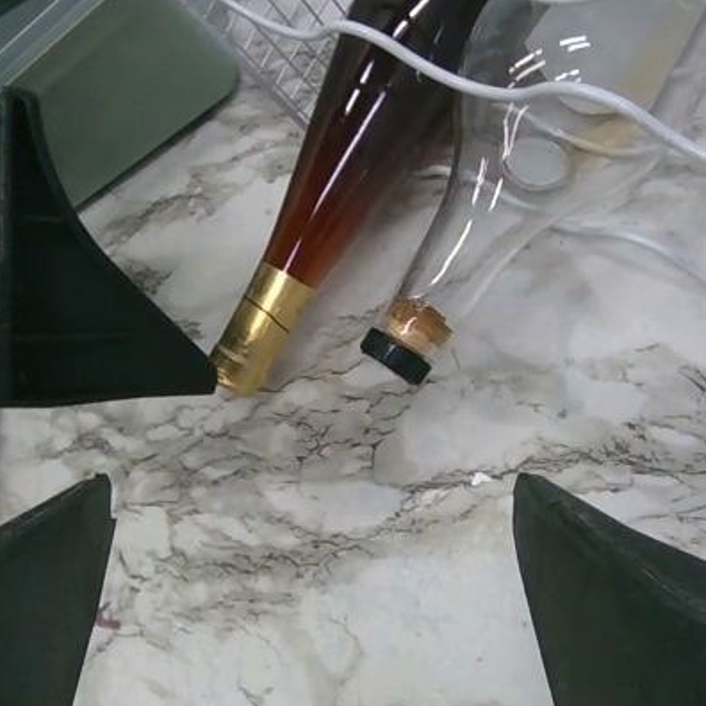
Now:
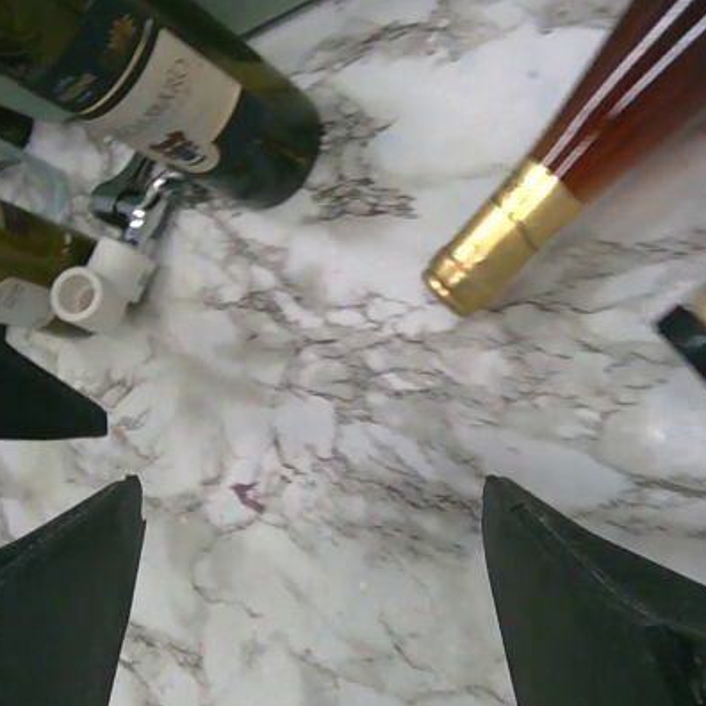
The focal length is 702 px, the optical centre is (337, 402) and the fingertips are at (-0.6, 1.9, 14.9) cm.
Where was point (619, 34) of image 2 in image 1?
[301, 162]
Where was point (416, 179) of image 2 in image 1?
[199, 308]
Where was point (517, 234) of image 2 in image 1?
[269, 320]
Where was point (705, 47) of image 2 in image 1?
[361, 153]
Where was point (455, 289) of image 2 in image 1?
[232, 374]
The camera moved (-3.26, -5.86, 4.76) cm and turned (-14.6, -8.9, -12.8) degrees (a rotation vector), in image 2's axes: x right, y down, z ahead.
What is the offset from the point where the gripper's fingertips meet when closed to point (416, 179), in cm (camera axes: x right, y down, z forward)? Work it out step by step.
Same point in image 1: (199, 308)
Lens distortion: small
Corrected for the turn = (199, 308) rotated by (14.6, 8.9, 12.8) degrees = (350, 101)
Disparity in y = 101 - 179 = -78 px
Pixels from centre = 101 - 402 = -301 px
Depth = (focal length * move down - pixels from centre * move ahead) / disparity = (702 * (-5.86) - (-301) * 4.76) / (-78) = (-4113.72 - (-1432.76)) / (-78) = -2680.96 / (-78) = 34.4 cm
Right of the camera = (x - centre x) * depth / focal length = (416 - 337) * 34.4 / 702 = 3.9 cm
Down from the camera = (y - centre y) * depth / focal length = (179 - 402) * 34.4 / 702 = -10.9 cm
Offset = (right, down, depth) - fingertips = (3.9, -10.9, 34.4) - (-0.6, 1.9, 14.9) = (4.5, -12.8, 19.5) cm
Between the fingers? no
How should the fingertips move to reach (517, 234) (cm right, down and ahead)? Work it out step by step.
Same point in image 1: (269, 320)
Lens distortion: small
Corrected for the turn = (269, 320) rotated by (14.6, 8.9, 12.8) degrees = (419, 128)
Disparity in y = 128 - 234 = -106 px
Pixels from centre = 128 - 402 = -274 px
Depth = (focal length * move down - pixels from centre * move ahead) / disparity = (702 * (-5.86) - (-274) * 4.76) / (-106) = (-4113.72 - (-1304.24)) / (-106) = -2809.48 / (-106) = 26.5 cm
Right of the camera = (x - centre x) * depth / focal length = (517 - 337) * 26.5 / 702 = 6.8 cm
Down from the camera = (y - centre y) * depth / focal length = (234 - 402) * 26.5 / 702 = -6.3 cm
Offset = (right, down, depth) - fingertips = (6.8, -6.3, 26.5) - (-0.6, 1.9, 14.9) = (7.4, -8.2, 11.6) cm
Between the fingers? no
